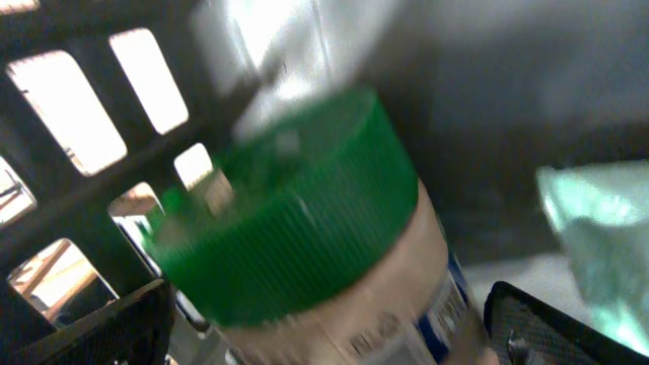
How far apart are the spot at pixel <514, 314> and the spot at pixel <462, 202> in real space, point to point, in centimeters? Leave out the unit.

3.9

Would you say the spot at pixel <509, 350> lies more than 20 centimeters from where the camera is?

no

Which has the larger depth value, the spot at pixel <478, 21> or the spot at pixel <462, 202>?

spot at pixel <462, 202>

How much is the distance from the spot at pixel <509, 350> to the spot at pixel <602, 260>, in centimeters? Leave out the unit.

3.2

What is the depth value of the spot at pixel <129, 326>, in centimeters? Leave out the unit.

7.9

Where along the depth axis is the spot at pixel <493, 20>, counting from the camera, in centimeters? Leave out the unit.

8.0

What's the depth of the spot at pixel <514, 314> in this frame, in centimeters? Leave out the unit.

8.2

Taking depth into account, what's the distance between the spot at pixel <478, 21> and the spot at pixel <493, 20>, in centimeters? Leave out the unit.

0.4

